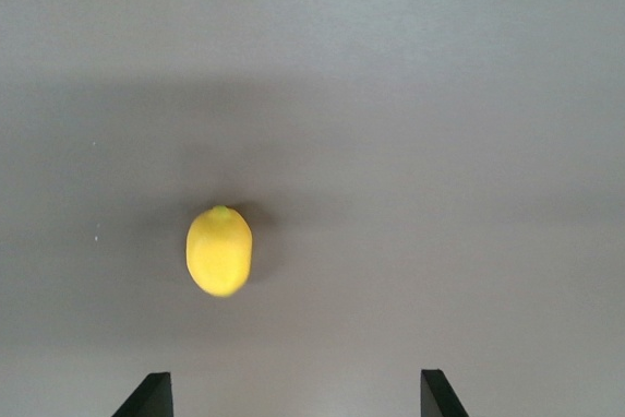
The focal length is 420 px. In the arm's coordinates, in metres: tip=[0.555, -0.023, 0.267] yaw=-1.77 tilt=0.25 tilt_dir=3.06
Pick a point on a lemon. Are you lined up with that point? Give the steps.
Lemon: pixel (218, 239)
Where the gripper would land: (302, 186)
Gap right in the picture ≈ -0.076 m
Gap up in the picture ≈ -0.037 m
Picture right, in the arm's axes = (cos(yaw), sin(yaw)) = (cos(-1.77), sin(-1.77)) = (-0.198, -0.980)
Picture up, in the arm's axes = (-sin(yaw), cos(yaw)) = (0.980, -0.198)
Move = gap right × picture right + gap up × picture up = -0.076 × (-0.198, -0.980) + (-0.037) × (0.980, -0.198) = (-0.021, 0.082) m
Goal = tip + move = (0.555, -0.023) + (-0.021, 0.082) = (0.534, 0.059) m
Distance to move = √((-0.021)² + 0.082²) = 0.085 m
Lined up (within 0.02 m)? 0.085 ≥ 0.02, so no
